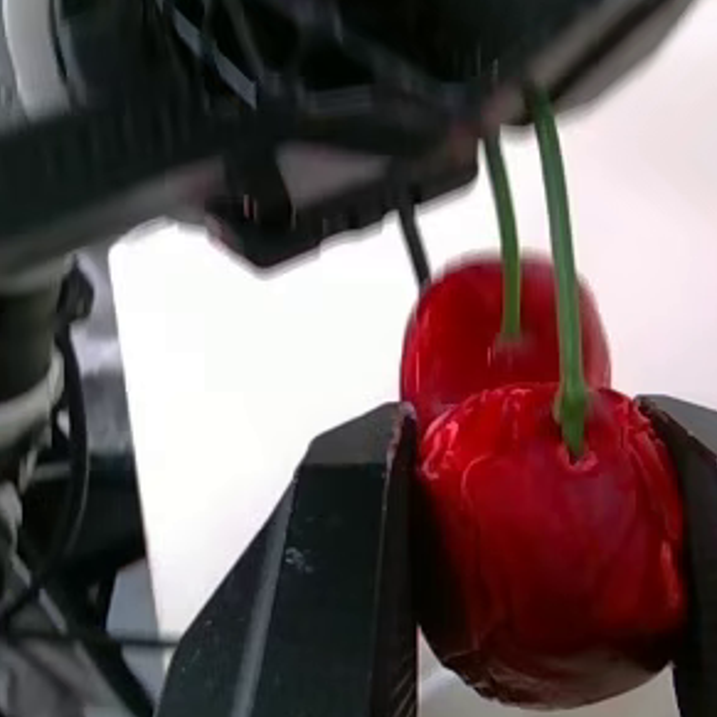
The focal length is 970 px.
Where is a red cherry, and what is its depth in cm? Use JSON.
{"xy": [553, 597], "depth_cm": 7.5}
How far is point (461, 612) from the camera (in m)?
0.077
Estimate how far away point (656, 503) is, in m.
0.078
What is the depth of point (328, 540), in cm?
6.8
